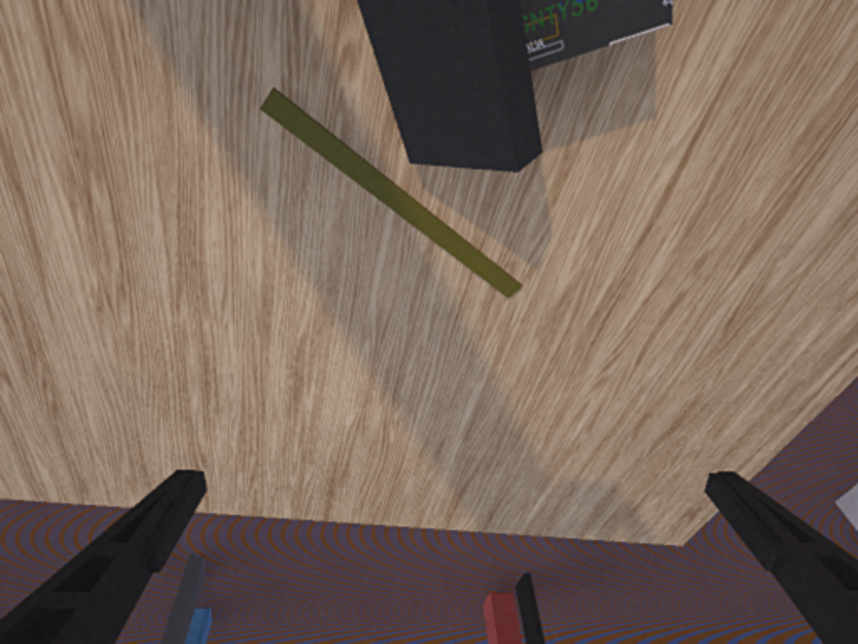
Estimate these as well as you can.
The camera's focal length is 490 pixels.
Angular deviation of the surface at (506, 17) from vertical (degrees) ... 46
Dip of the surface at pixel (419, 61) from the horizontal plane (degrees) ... 46
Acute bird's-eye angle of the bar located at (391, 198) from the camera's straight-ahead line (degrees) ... 45
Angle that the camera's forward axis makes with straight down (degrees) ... 38
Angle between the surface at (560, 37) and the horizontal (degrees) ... 0
